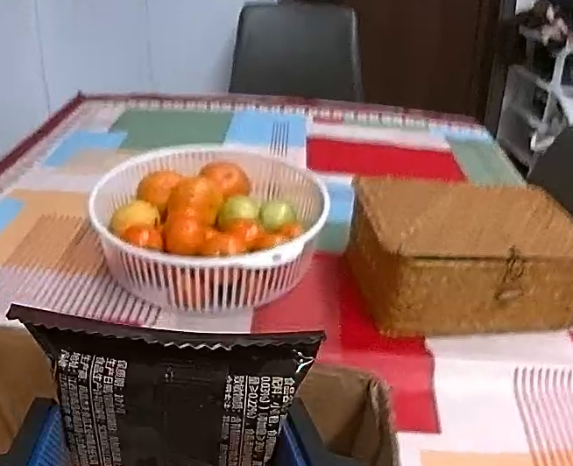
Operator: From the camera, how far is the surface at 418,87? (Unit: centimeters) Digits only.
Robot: 236.2
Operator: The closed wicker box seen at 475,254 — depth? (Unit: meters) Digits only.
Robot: 0.474
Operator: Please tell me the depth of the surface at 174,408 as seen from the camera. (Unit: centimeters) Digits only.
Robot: 9.6
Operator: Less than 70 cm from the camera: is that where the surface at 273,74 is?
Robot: no
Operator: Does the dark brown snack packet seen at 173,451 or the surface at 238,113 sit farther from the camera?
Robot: surface at 238,113
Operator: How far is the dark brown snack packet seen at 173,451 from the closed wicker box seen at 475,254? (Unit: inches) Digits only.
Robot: 16.7
